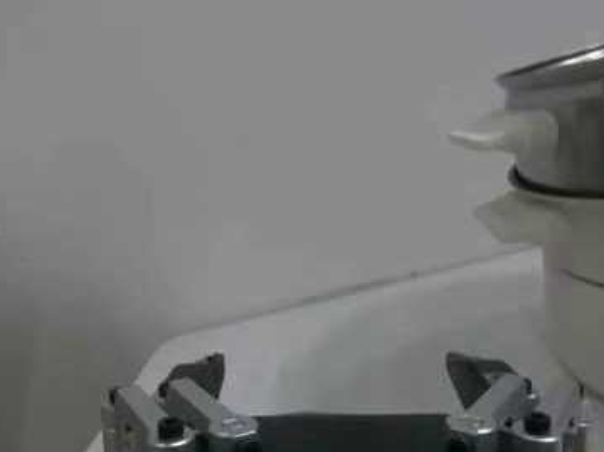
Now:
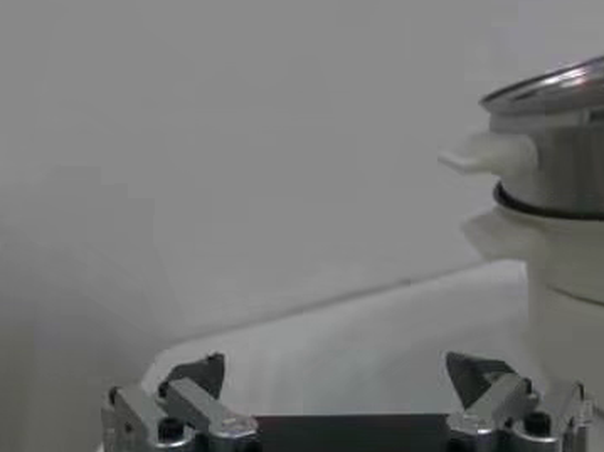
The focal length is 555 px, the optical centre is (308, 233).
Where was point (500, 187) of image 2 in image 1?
[516, 169]
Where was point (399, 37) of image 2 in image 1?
[411, 21]
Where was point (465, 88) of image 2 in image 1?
[479, 74]
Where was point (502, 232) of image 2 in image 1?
[517, 216]
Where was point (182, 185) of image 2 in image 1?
[186, 172]
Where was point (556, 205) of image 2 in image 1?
[576, 184]
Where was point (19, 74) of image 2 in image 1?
[22, 57]
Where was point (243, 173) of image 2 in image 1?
[248, 161]
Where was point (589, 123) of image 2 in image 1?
out of view
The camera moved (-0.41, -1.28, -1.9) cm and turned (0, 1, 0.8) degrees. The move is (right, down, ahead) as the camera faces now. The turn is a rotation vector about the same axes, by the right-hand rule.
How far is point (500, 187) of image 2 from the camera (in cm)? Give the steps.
Same point in image 1: (516, 169)
Lens distortion: small
Corrected for the turn = (516, 169) rotated by (0, -1, -0.8) degrees = (504, 167)
Parallax in y = 167 - 187 = -20 px
Pixels from centre = 167 - 233 = -66 px
Depth = (focal length * move down - pixels from centre * move ahead) / parallax = (555 * (-1.28) - (-66) * (-1.9)) / (-20) = (-710.4 - 125.4) / (-20) = -835.8 / (-20) = 41.8 cm
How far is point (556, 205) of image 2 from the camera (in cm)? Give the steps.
Same point in image 1: (576, 184)
Lens distortion: small
Corrected for the turn = (576, 184) rotated by (0, -1, -0.8) degrees = (563, 181)
Parallax in y = 181 - 205 = -24 px
Pixels from centre = 181 - 233 = -52 px
Depth = (focal length * move down - pixels from centre * move ahead) / parallax = (555 * (-1.28) - (-52) * (-1.9)) / (-24) = (-710.4 - 98.8) / (-24) = -809.2 / (-24) = 33.7 cm
